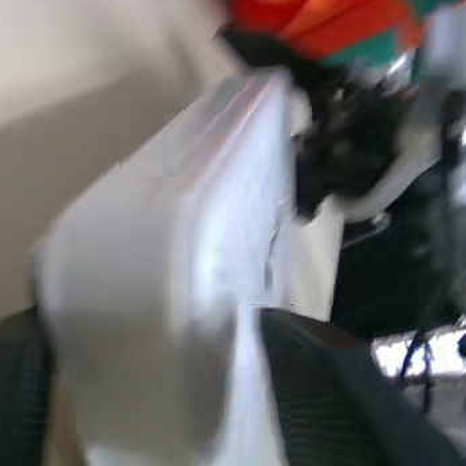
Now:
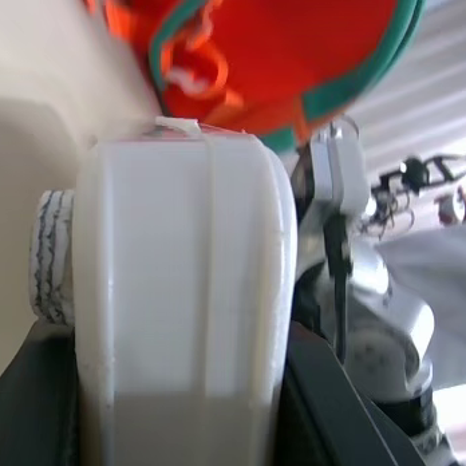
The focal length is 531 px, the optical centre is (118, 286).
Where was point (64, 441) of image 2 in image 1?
on the gripper
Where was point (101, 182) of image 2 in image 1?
moved
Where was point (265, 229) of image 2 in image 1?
moved
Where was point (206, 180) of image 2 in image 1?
moved
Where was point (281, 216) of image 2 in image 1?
moved
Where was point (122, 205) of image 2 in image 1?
moved
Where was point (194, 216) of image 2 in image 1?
moved
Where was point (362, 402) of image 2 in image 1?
on the gripper
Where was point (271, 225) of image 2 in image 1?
moved
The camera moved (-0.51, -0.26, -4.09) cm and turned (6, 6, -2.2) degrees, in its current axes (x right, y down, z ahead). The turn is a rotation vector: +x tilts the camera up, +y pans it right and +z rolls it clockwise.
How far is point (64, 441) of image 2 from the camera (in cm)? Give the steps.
Match in image 1: it moves with the camera, so can't triangulate
Depth by eye ≈ 5.7 cm
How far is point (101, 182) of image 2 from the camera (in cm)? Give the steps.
Match in image 1: it moved, so can't triangulate
Depth by eye ≈ 6.3 cm
